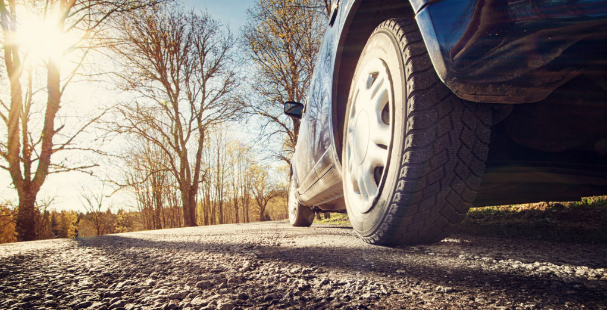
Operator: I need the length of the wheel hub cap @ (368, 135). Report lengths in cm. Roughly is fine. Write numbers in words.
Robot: Forty-five centimetres
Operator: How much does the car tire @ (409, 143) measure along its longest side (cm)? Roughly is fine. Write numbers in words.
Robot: Fifty-four centimetres
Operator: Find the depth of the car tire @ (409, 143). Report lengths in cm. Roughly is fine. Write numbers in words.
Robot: Seventy centimetres
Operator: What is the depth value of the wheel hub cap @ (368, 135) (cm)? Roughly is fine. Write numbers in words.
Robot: Ninety centimetres
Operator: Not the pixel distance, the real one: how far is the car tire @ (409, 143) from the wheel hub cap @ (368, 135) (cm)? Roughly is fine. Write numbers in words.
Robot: Twenty-one centimetres
